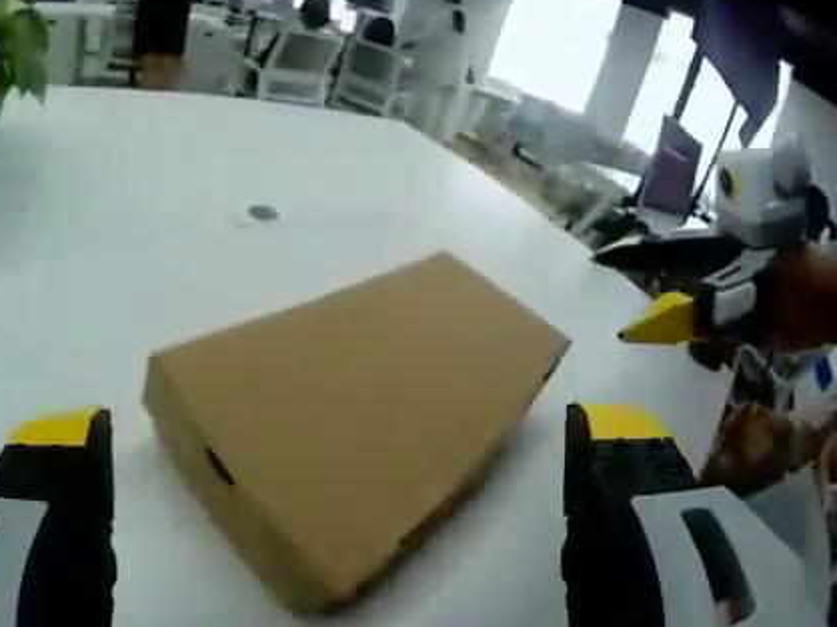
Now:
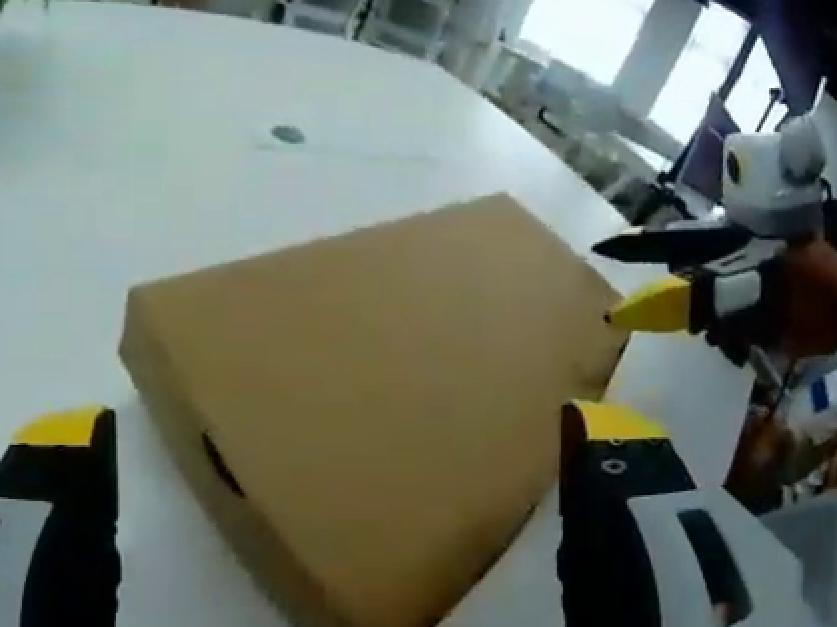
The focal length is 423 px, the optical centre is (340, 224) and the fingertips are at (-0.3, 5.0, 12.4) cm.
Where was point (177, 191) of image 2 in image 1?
[172, 270]
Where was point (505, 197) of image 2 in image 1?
[446, 254]
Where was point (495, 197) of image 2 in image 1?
[438, 255]
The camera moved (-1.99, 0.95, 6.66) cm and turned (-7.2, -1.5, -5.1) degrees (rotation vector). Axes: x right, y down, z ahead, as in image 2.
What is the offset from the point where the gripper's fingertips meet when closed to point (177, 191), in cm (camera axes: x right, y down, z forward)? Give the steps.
Same point in image 1: (172, 270)
Lens distortion: too large to triangulate
Depth ≈ 33.9 cm
Right of the camera ≈ -13.8 cm
Down from the camera ≈ -2.8 cm
Offset = (right, down, depth) - fingertips = (-13.8, -2.8, 33.9) - (-0.3, 5.0, 12.4) = (-13.5, -7.8, 21.5) cm
If I closed now, would that point be between the fingertips? no
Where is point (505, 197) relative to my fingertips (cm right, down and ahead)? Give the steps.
Same point in image 1: (446, 254)
Lens distortion: too large to triangulate
Depth ≈ 32.3 cm
Right of the camera ≈ 13.3 cm
Down from the camera ≈ -2.2 cm
Offset = (right, down, depth) - fingertips = (13.3, -2.2, 32.3) - (-0.3, 5.0, 12.4) = (13.6, -7.2, 19.9) cm
If I closed now, would that point be between the fingertips? no
